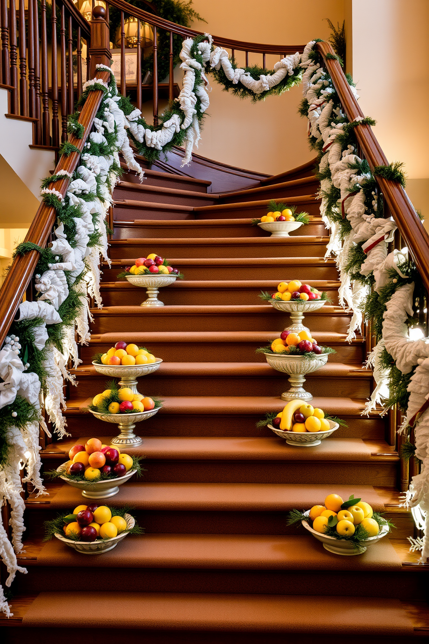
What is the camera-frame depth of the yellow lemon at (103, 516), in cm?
182.3
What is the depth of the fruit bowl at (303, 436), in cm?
212.7
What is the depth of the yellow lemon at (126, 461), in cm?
197.9
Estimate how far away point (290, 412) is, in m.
2.135
